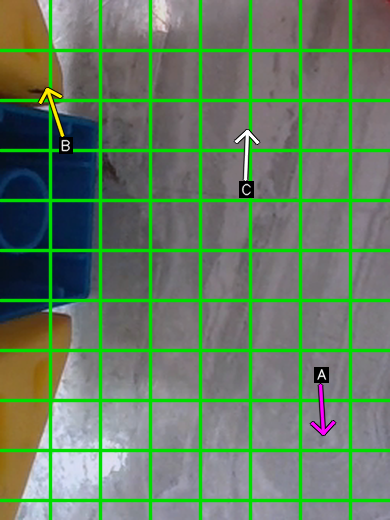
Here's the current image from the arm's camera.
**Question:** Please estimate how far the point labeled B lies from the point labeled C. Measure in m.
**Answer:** 0.031 m.

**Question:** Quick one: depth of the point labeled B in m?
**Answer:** 0.085 m.

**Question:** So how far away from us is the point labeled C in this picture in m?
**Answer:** 0.095 m.

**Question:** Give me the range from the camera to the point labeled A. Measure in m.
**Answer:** 0.095 m.

